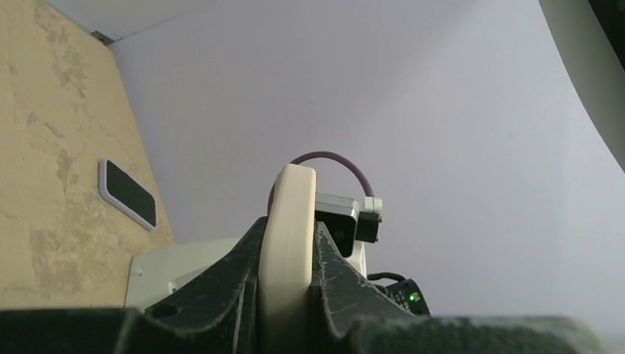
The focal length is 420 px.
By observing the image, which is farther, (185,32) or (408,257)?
(185,32)

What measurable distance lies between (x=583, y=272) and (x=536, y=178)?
0.646 ft

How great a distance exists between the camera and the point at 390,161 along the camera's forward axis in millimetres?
860

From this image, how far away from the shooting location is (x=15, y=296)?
1.378 ft

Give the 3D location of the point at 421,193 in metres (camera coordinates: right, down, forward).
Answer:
(0.221, 0.033, 0.848)

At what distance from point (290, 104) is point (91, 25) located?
0.442m

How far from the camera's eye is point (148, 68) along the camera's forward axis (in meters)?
0.923

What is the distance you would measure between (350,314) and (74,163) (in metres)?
0.639

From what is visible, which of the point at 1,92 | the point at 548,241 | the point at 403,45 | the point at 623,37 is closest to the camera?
the point at 1,92

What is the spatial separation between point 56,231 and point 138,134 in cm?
38.5

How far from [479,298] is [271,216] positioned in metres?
0.806

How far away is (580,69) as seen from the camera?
2201 millimetres

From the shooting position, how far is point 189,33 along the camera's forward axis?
0.927 meters

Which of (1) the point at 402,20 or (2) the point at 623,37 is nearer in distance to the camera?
(1) the point at 402,20

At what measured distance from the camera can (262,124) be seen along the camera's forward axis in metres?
0.890

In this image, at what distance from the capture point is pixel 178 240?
865 mm

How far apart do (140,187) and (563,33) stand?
2.375 m

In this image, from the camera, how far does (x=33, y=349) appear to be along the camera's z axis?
0.106 ft

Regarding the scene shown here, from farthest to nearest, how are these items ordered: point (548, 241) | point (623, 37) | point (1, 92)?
point (623, 37) > point (548, 241) > point (1, 92)

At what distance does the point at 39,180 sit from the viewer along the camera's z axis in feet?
1.688

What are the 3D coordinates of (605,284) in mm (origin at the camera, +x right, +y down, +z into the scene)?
(564, 207, 801)

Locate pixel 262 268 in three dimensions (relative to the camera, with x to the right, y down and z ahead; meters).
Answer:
(-0.012, 0.022, 0.102)

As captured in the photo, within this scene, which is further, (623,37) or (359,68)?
(623,37)
